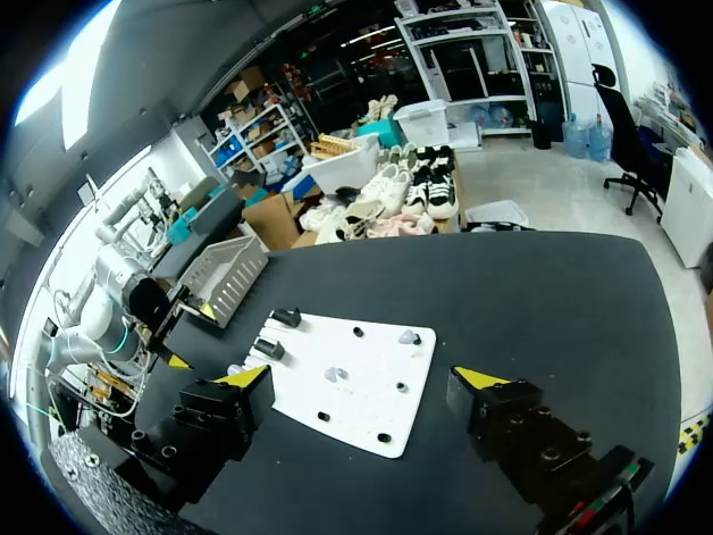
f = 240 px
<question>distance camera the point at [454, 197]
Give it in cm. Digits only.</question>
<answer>80.5</answer>
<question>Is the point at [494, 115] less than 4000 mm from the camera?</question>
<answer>yes</answer>
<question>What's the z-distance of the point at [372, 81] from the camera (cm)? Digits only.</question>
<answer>262.9</answer>
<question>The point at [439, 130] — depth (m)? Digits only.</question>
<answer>1.126</answer>
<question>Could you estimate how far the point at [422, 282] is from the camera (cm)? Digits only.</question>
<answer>34.0</answer>
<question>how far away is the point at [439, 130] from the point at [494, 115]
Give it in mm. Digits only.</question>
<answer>1741</answer>
